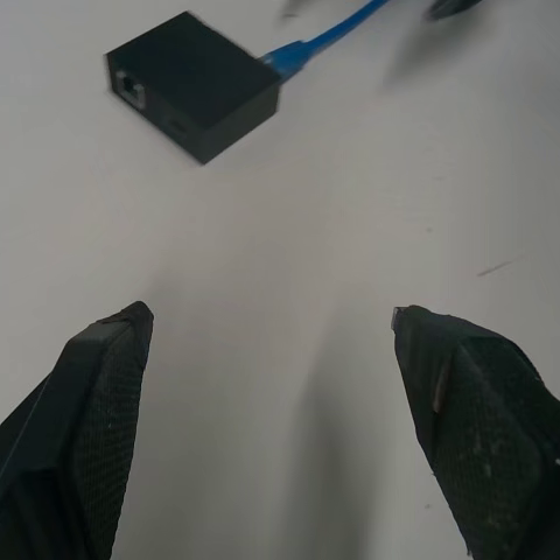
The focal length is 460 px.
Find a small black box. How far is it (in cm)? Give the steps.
Position in the image: (195, 84)
Edges: (139, 37), (252, 129)
Apparent size = sqrt((252 - 139)^2 + (129 - 37)^2) = 146 px
True size ≈ 5.8 cm
Depth = focal length * true size / apparent size = 460 * 5.8 / 146 = 18.3 cm
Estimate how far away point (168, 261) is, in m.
0.159
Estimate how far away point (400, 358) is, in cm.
9.9
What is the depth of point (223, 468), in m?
0.128
